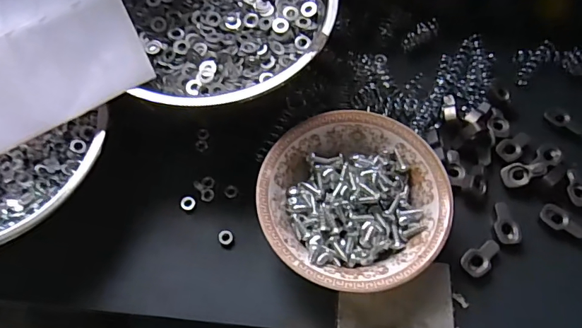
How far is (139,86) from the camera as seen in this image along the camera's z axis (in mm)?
292

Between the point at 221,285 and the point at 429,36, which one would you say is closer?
the point at 221,285

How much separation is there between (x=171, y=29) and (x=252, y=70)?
7.2 cm

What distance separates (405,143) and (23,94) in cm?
25.2

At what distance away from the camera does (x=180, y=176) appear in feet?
1.103

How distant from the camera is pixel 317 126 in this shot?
12.43 inches

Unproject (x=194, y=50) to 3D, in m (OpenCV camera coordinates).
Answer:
(-0.070, -0.082, 0.330)

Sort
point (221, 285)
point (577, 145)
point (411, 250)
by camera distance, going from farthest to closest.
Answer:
1. point (577, 145)
2. point (221, 285)
3. point (411, 250)

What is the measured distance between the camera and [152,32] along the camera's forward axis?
33.9 cm

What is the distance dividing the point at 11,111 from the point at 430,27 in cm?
32.2

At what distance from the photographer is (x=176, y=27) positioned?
340 millimetres

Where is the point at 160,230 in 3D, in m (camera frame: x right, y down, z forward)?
(-0.093, 0.047, 0.323)

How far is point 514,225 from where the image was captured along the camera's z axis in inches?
12.45

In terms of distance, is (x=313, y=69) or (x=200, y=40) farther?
(x=313, y=69)

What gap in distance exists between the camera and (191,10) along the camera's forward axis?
34.9 centimetres

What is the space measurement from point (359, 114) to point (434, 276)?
0.120 m

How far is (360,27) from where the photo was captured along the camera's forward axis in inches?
15.45

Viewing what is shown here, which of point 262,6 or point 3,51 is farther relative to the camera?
point 262,6

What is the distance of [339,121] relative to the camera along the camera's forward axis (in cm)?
31.8

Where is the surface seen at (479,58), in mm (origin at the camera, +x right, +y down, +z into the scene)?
(156, -87, 374)

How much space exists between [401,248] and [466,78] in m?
0.161

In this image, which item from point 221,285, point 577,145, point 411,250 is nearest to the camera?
point 411,250

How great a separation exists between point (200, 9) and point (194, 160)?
116 millimetres
